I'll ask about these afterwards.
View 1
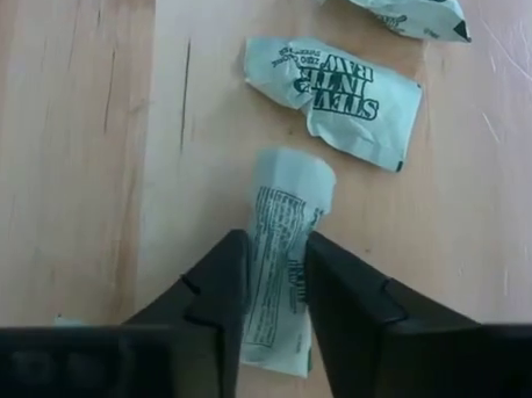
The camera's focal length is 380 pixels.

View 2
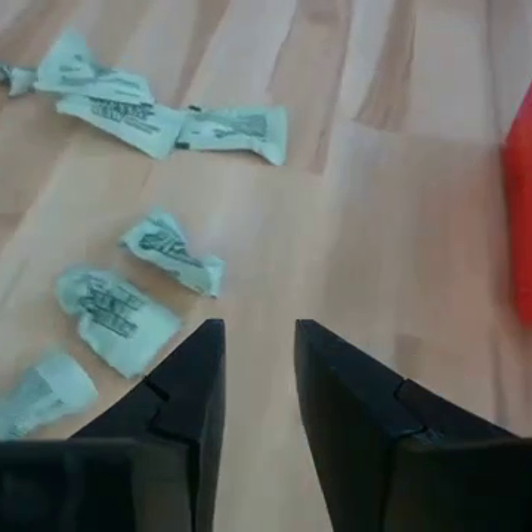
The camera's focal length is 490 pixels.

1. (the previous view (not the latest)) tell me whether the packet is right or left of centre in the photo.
right
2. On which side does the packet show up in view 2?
left
